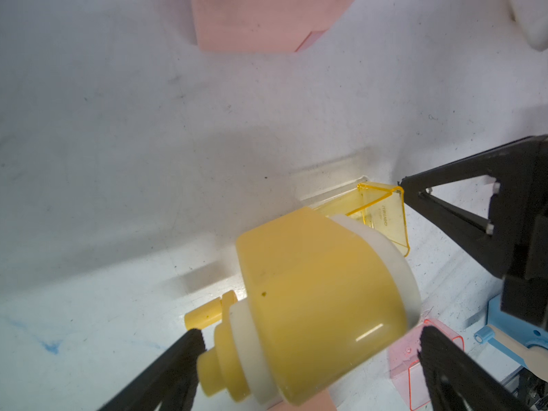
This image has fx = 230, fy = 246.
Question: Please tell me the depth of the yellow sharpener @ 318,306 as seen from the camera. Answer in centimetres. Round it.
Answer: Approximately 8 centimetres

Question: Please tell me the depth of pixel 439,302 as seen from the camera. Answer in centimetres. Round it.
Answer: Approximately 22 centimetres

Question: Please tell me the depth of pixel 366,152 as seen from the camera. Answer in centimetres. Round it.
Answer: Approximately 16 centimetres

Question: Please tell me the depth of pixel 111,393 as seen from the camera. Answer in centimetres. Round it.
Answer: Approximately 14 centimetres

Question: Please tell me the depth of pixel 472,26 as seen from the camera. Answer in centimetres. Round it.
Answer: Approximately 16 centimetres

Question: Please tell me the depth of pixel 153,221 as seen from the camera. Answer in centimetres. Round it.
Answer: Approximately 13 centimetres

